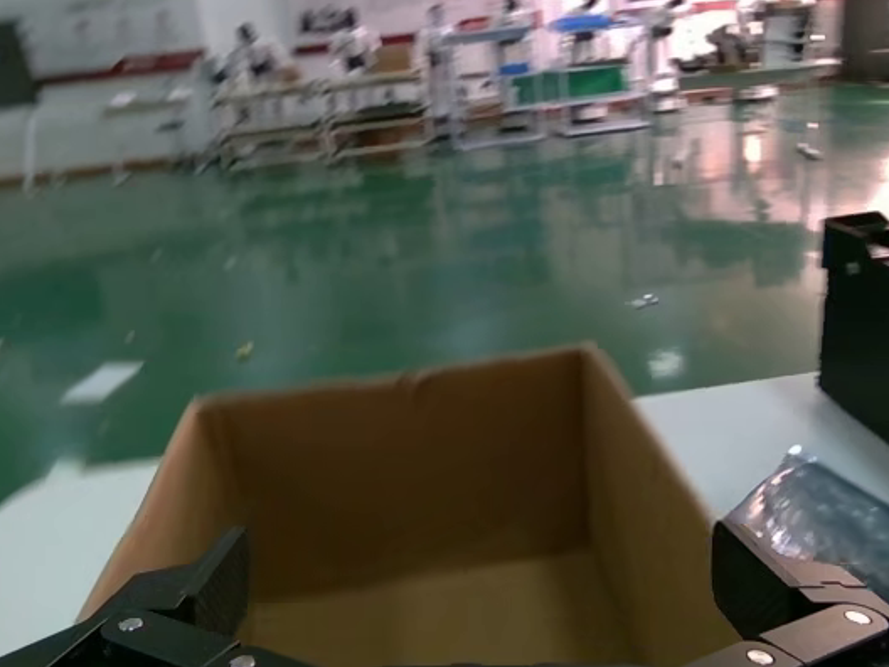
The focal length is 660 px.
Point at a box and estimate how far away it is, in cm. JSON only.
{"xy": [430, 487], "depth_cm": 42.5}
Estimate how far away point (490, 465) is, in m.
0.423
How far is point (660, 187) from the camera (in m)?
4.668
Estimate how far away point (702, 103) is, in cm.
726.5
